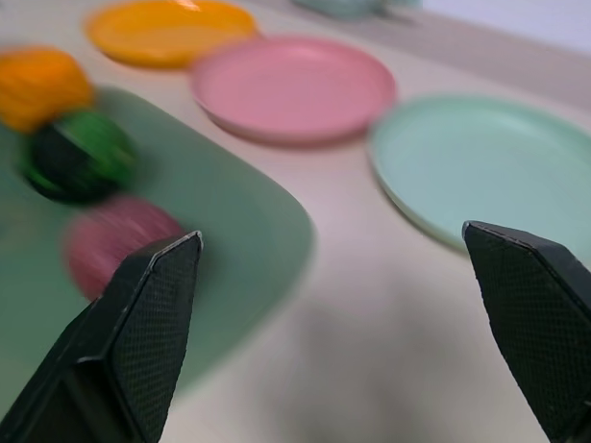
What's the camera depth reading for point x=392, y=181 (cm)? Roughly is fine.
28 cm

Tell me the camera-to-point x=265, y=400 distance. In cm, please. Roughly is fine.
17 cm

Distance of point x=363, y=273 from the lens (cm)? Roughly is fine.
23 cm

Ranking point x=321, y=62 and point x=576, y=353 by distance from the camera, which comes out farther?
point x=321, y=62

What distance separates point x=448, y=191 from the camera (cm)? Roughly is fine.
27 cm

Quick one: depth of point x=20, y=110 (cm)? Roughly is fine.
27 cm

